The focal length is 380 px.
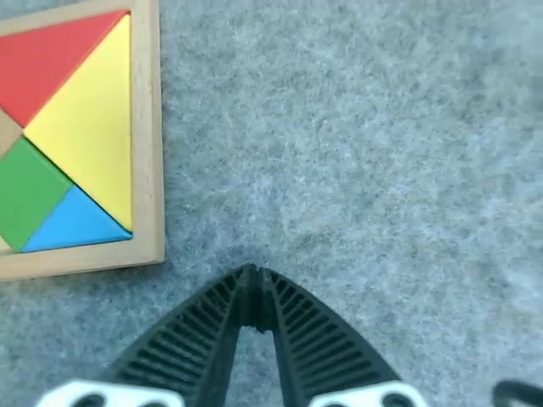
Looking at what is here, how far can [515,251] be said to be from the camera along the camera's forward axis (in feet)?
0.439

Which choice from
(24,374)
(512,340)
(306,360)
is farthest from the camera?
(24,374)

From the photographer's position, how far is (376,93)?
153 millimetres

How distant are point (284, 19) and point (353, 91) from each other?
4.6 cm

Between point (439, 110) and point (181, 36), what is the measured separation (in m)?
0.115

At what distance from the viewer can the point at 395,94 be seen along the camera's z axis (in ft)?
0.498

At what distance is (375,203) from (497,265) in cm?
4.6

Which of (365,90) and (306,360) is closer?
(306,360)

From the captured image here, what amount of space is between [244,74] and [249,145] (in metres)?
0.032

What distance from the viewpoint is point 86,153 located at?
155 mm

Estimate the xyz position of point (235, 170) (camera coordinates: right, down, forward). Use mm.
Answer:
(-19, -14, 155)

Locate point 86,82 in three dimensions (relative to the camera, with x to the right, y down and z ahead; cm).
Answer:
(-8.2, -5.1, 16.2)

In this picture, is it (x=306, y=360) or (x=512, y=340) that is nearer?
(x=306, y=360)

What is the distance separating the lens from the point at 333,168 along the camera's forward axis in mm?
149

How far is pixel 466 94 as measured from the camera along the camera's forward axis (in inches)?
5.82

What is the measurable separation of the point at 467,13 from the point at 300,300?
133 mm

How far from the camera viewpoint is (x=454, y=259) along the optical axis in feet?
0.447

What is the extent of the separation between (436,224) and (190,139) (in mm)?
103

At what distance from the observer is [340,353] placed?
0.090 m

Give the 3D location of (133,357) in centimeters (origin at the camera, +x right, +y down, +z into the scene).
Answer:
(-3.4, 3.5, 8.7)

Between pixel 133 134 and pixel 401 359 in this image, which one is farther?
pixel 133 134

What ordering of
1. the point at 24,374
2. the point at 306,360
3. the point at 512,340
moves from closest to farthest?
the point at 306,360 → the point at 512,340 → the point at 24,374

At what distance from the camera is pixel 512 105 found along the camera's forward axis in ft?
0.474
